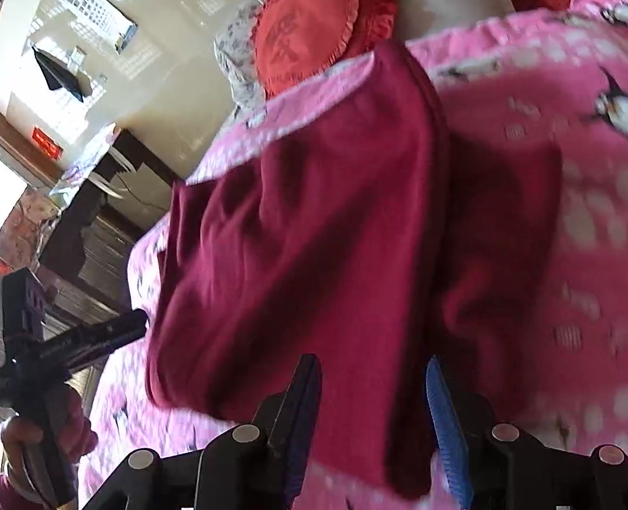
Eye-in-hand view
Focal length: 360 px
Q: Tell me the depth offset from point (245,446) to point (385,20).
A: The range offset of point (385,20) beyond point (245,446) is 45.5 cm.
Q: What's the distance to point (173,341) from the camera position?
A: Point (173,341) appears at a camera distance of 29.9 cm.
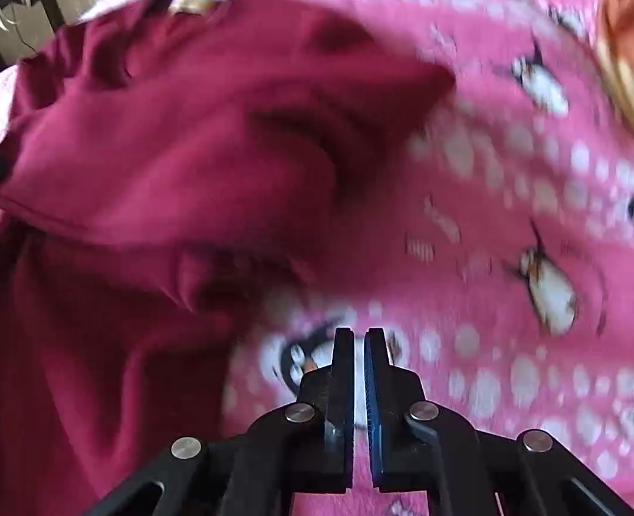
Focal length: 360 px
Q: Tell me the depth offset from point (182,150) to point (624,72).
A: The range offset of point (624,72) beyond point (182,150) is 4.2 cm.
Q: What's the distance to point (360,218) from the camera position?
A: Point (360,218) appears at a camera distance of 16.4 cm.
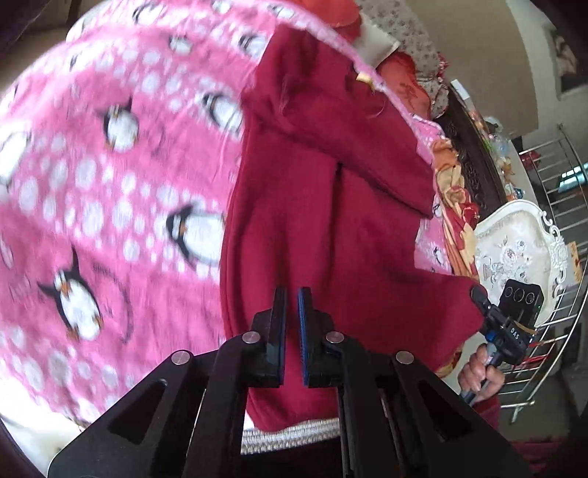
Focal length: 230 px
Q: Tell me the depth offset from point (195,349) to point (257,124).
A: The range offset of point (257,124) beyond point (195,349) is 7.7 cm.
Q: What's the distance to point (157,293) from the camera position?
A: Point (157,293) appears at a camera distance of 13.8 cm.
